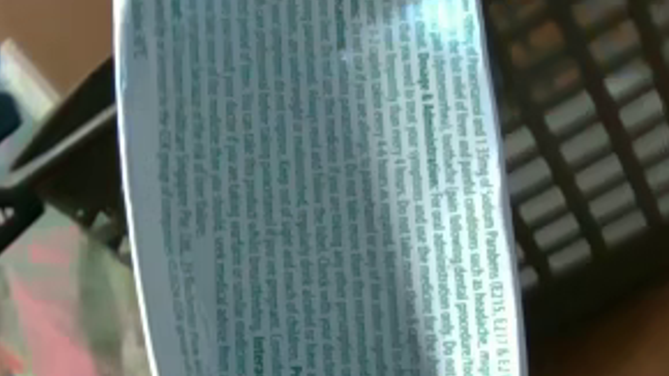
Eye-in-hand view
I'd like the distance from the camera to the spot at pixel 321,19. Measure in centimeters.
Approx. 9.0cm
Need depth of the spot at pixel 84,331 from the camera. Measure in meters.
Approx. 0.942m
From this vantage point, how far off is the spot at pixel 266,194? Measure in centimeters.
Approx. 8.5cm
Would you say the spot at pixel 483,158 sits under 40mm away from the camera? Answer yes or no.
No
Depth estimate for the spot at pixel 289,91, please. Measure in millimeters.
Approx. 88mm
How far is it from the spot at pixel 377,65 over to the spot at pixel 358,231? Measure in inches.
Approx. 0.8in
